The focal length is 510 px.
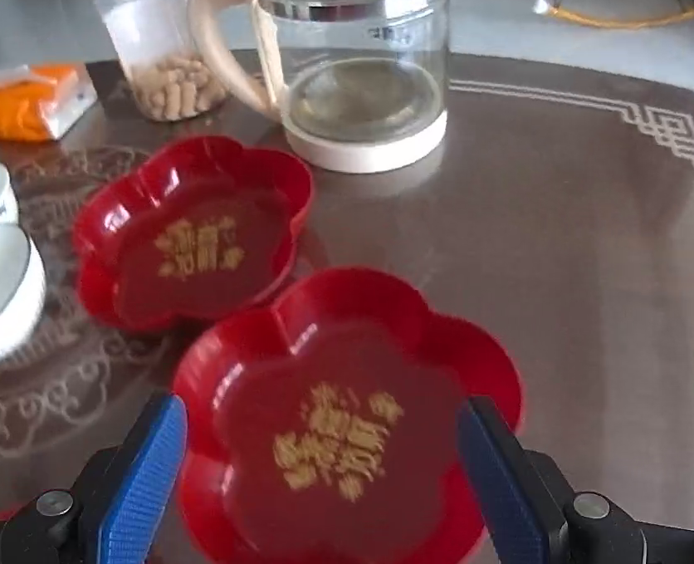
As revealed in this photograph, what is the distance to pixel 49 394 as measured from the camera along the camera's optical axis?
30.5cm

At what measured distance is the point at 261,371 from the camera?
294mm

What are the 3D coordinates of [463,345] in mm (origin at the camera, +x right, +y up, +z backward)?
(63, -34, -271)

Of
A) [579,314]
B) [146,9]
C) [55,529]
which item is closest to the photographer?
[55,529]

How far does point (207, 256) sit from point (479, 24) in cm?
156.3

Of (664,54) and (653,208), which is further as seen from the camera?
(664,54)

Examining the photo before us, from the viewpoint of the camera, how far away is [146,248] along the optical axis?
1.208 feet

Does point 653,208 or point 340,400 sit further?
point 653,208

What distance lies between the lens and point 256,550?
0.765 ft

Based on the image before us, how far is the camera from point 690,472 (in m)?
0.236

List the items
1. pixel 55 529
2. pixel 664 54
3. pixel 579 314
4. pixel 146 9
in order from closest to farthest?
pixel 55 529 → pixel 579 314 → pixel 146 9 → pixel 664 54

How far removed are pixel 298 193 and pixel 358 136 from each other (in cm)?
7.3

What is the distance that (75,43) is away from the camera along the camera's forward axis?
1.976 meters

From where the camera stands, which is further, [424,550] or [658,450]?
[658,450]

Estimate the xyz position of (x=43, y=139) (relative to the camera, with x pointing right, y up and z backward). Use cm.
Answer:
(-34.0, 16.0, -48.9)

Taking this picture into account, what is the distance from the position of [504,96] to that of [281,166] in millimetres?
237

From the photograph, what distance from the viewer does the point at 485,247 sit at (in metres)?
0.348

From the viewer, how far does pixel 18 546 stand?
0.193 ft

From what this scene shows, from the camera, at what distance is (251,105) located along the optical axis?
1.427ft

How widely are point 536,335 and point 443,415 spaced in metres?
0.083

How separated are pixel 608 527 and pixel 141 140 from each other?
1.650 feet

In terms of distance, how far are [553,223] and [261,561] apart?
29.6 cm

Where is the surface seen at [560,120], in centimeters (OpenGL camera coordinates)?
(19.9, 14.8, -42.9)
